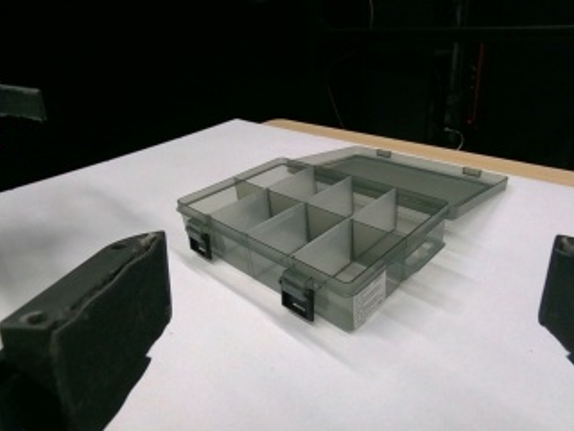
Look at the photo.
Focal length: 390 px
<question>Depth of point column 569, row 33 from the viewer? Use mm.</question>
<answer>Somewhere near 833 mm.</answer>
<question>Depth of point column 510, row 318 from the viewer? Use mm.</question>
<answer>Somewhere near 235 mm.</answer>
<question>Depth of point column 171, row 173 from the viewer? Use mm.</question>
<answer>Somewhere near 532 mm.</answer>
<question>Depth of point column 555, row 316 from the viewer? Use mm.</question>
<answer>Somewhere near 79 mm.</answer>
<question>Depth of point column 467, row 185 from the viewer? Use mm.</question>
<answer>Somewhere near 392 mm.</answer>
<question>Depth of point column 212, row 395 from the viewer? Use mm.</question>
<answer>Somewhere near 219 mm.</answer>
